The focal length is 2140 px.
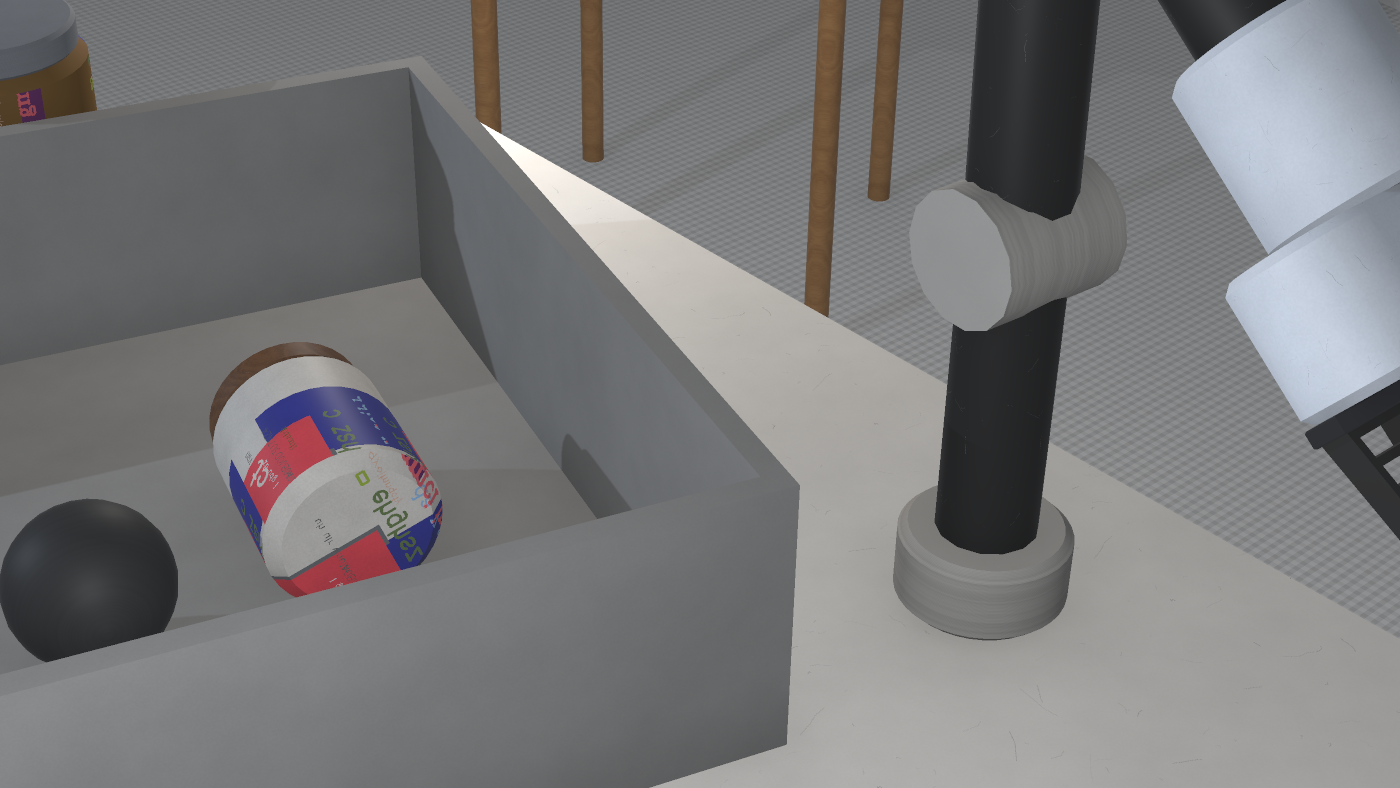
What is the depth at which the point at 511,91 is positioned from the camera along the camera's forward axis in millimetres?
2968

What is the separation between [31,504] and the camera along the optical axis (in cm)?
92.6

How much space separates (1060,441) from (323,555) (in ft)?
4.94

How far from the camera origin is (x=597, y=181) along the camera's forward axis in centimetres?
274.2

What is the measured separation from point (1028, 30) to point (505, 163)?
29.3 cm

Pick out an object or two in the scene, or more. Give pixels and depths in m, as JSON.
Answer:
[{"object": "jar", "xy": [321, 470], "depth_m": 0.829}]

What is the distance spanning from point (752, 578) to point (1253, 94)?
246 millimetres

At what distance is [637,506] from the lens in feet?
2.86

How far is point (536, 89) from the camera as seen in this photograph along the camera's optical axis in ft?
9.76

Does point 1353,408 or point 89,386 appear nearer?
point 1353,408

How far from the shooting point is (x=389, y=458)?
0.84 m

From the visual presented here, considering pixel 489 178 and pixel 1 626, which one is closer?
pixel 1 626

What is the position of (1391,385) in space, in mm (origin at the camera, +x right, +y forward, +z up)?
(200, 618, 2)

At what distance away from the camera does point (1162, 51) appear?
3.12 m

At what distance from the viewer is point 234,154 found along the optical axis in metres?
1.02

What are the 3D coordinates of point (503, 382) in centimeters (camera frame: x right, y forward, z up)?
(-9.3, 100.7, 0.5)

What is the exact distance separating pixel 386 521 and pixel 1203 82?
37.5cm
